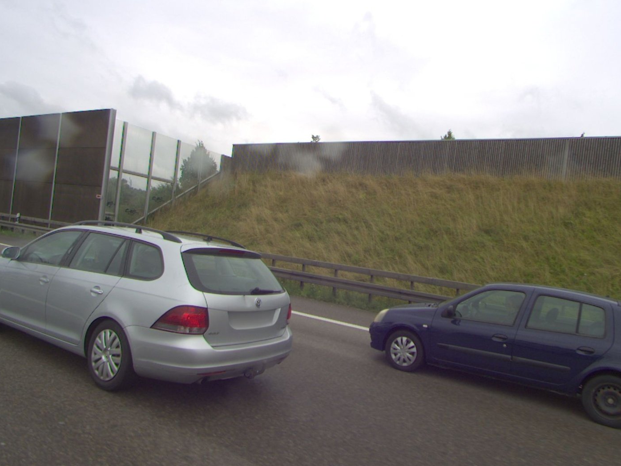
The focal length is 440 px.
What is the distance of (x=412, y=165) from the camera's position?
85.3 ft

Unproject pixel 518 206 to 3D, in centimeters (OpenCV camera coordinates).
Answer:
(952, -116, 1984)

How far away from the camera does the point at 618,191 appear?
61.8 ft

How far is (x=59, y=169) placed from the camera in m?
26.3

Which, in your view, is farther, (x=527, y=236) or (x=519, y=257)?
(x=527, y=236)

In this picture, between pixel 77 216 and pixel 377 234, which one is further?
pixel 77 216

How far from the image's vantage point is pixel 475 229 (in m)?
19.0

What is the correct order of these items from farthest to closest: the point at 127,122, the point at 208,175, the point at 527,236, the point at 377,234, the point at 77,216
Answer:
the point at 208,175
the point at 127,122
the point at 77,216
the point at 377,234
the point at 527,236

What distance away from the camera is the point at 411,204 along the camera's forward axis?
870 inches

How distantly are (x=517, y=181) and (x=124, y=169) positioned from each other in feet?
72.2

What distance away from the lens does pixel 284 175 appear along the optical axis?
2936 cm

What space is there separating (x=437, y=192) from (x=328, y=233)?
6.09 meters

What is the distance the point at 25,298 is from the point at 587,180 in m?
22.8

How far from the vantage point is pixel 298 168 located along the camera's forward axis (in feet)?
100

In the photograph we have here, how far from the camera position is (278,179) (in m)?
28.9

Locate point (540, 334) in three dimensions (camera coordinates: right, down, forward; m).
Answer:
(2.79, 1.18, 5.16)

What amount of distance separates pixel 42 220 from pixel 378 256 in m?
18.7

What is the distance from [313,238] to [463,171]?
9.32 metres

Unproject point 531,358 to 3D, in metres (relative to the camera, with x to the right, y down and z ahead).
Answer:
(2.67, 1.46, 5.15)

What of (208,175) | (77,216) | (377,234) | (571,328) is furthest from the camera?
(208,175)

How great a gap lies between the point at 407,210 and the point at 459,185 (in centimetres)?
317

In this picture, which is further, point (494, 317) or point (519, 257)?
point (519, 257)

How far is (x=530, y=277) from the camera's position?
15.6 metres
